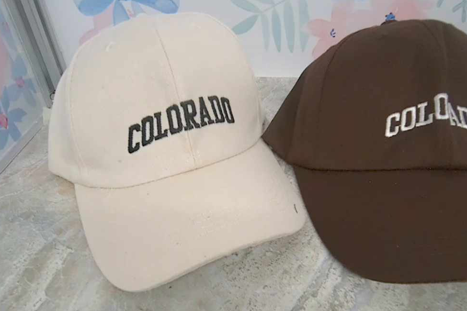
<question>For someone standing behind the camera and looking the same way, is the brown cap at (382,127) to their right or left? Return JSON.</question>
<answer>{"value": "right"}</answer>
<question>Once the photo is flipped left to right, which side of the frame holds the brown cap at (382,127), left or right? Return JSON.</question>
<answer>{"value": "left"}</answer>
